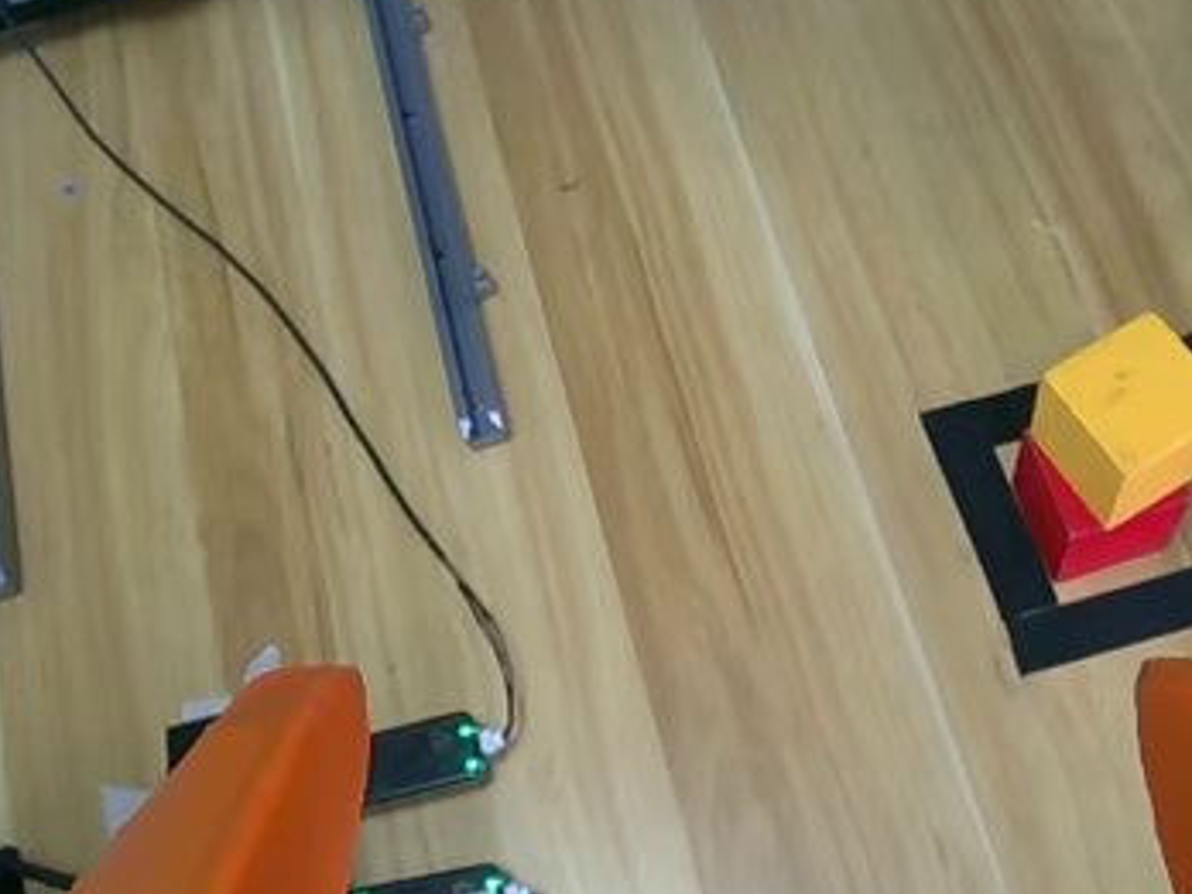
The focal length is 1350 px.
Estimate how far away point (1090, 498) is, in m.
0.403
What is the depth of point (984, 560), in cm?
45.3
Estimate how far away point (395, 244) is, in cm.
52.1
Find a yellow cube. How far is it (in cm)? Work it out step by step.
Location: (1132, 419)
Edge pixels: (1079, 352), (1184, 483)
Apparent size = sqrt((1184 - 1079)^2 + (483 - 352)^2) = 168 px
Real size: about 4.9 cm
Distance from the camera = focal length * real size / apparent size = 1350 * 4.9 / 168 = 39.4 cm
